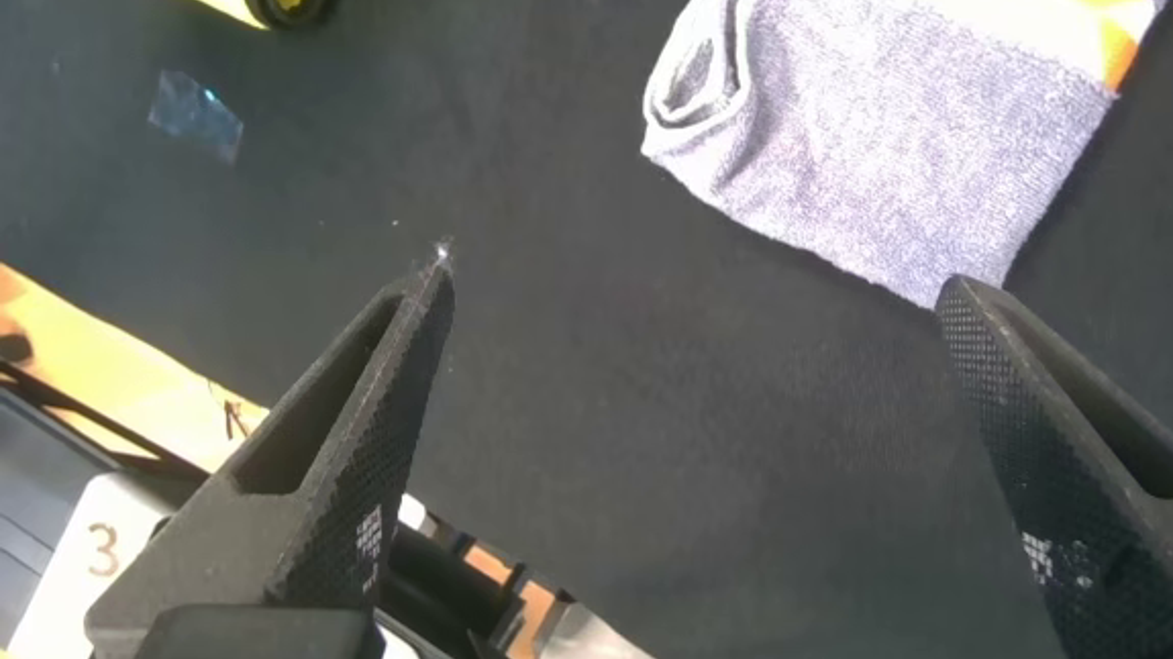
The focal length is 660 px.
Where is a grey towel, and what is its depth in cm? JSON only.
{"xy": [878, 103], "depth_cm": 25.5}
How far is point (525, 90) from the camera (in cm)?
32.8
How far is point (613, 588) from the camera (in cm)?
37.1
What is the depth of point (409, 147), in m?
0.347
